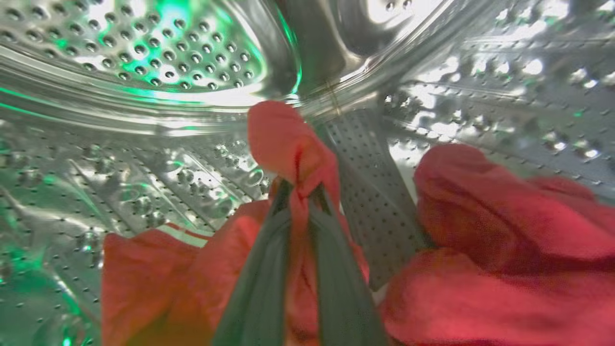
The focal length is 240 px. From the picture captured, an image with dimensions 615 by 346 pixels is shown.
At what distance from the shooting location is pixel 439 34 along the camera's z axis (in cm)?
24.0

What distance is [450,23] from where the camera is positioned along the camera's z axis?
232mm

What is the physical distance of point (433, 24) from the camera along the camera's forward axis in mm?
237

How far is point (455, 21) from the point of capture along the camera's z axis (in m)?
0.229

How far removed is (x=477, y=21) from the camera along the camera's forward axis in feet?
0.736

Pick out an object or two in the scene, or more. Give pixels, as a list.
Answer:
- clothes (481, 230)

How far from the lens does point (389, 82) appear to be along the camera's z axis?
275mm

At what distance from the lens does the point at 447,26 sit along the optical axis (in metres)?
0.234
